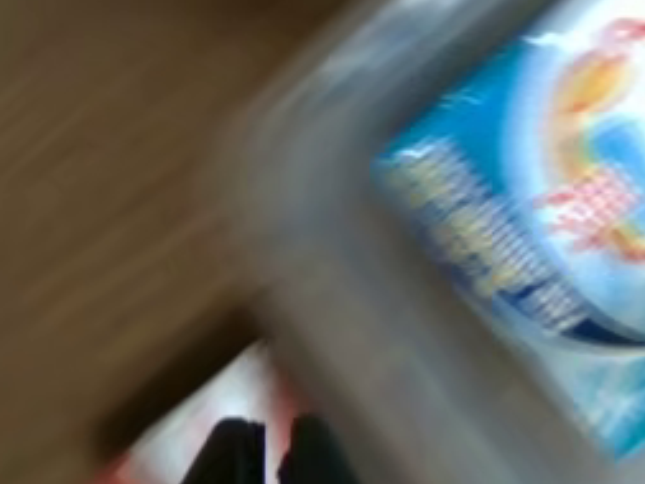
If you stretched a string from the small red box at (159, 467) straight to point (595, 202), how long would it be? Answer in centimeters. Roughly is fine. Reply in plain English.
The Euclidean distance from the small red box at (159, 467) to point (595, 202) measures 15 cm.

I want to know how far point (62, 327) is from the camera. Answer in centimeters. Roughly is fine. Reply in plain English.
Along the camera's viewing axis, point (62, 327) is 31 cm out.

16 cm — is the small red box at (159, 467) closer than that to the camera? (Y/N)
N

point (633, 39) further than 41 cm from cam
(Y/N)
N

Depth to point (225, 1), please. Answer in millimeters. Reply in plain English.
From the lens, point (225, 1) is about 281 mm away.

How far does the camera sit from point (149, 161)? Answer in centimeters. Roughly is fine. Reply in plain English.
The estimated depth of point (149, 161) from the camera is 29 cm.

